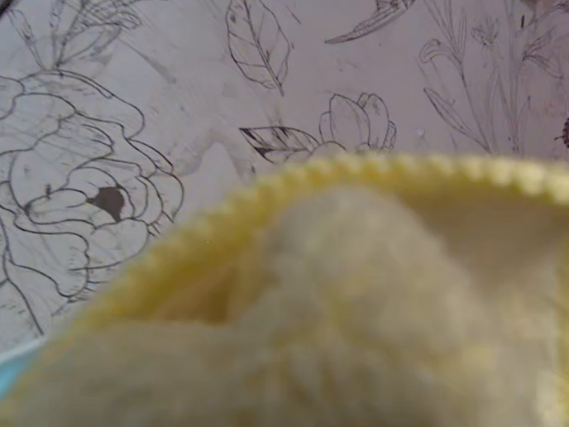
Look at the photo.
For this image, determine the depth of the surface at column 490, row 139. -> Somewhere near 443 mm.
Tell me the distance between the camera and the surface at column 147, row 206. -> Depth: 285 mm.
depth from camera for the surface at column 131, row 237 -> About 280 mm from the camera.
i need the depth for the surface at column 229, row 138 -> The camera is 316 mm from the surface at column 229, row 138.
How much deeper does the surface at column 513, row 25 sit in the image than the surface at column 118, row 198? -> Around 199 mm deeper.
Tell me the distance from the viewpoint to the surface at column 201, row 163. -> The depth is 305 mm.
